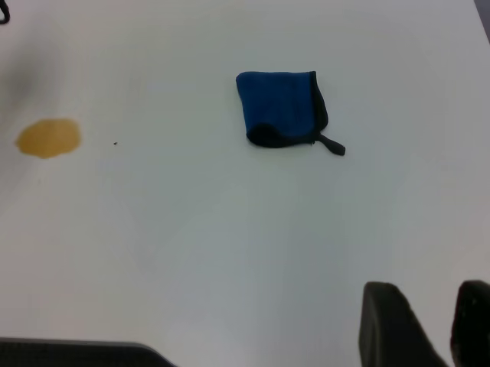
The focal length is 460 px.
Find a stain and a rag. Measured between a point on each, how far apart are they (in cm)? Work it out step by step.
Stain: at (48, 138), depth ≈ 59.7 cm
Rag: at (279, 102), depth ≈ 60.9 cm
Offset across the image ≈ 29.9 cm
Depth offset = 60.9 − 59.7 = 1.2 cm
Distance = √(offset across the image² + depth offset²) = √(29.9² + 1.2²) = 29.9 cm
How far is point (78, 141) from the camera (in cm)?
59.5
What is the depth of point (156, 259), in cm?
51.1
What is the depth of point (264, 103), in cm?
60.6
